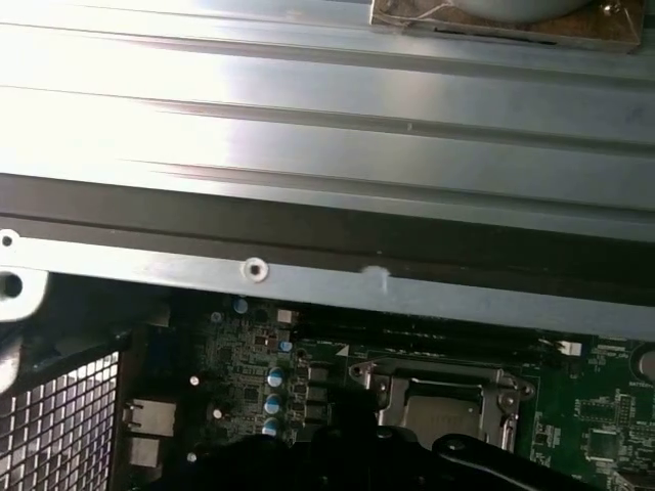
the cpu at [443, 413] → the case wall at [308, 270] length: 17.9 cm
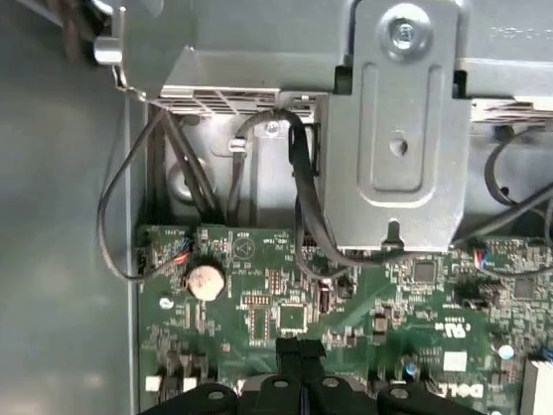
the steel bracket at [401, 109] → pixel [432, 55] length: 2.0 cm
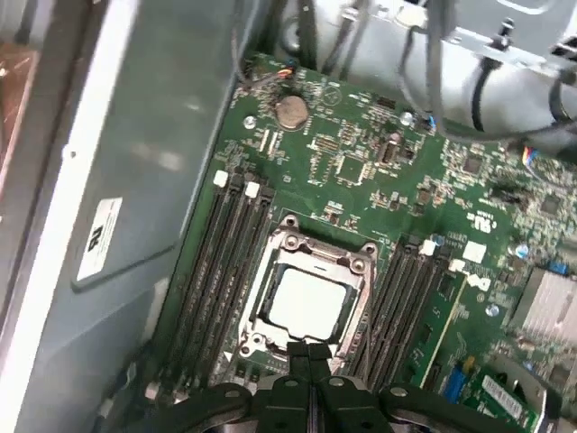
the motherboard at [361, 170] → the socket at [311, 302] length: 9.3 cm
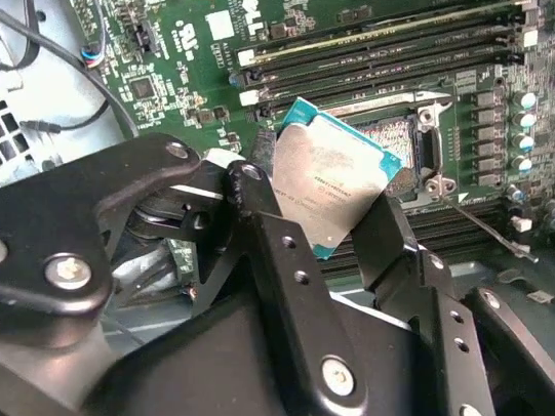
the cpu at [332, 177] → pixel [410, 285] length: 4.5 cm
